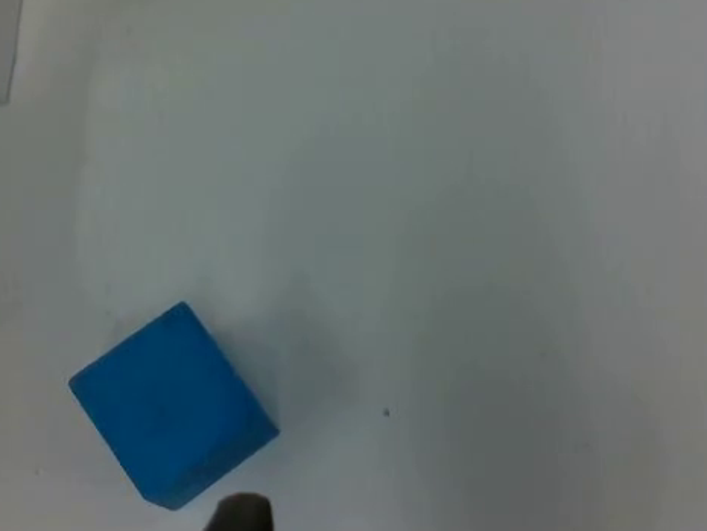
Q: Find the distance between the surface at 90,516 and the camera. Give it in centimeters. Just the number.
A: 34.1
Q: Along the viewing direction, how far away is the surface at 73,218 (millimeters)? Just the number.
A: 382
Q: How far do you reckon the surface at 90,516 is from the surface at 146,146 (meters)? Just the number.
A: 0.153
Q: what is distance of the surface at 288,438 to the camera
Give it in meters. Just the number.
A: 0.348
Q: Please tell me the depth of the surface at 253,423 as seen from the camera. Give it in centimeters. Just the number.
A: 30.5
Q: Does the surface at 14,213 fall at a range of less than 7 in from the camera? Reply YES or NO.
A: NO
